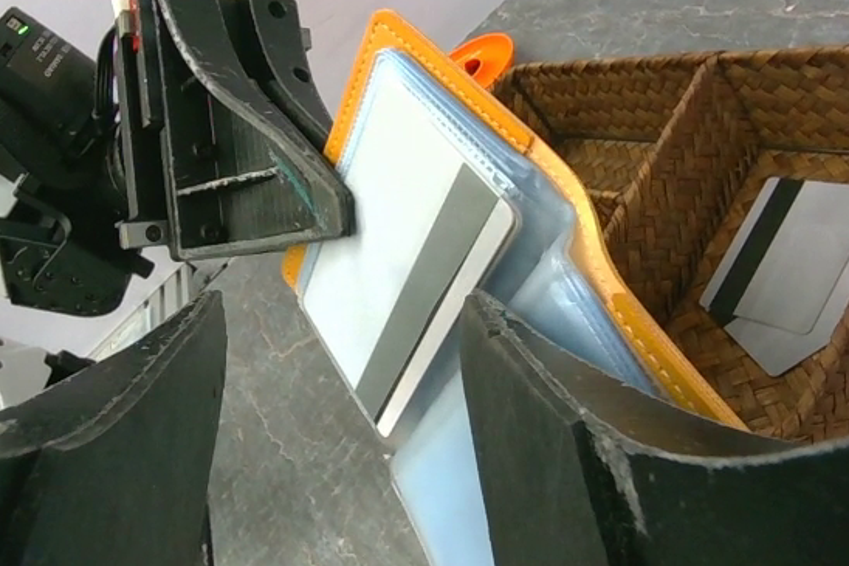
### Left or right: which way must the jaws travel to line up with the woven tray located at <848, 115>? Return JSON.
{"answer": "right"}

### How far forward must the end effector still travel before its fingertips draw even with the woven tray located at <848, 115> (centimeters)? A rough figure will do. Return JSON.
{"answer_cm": 17}

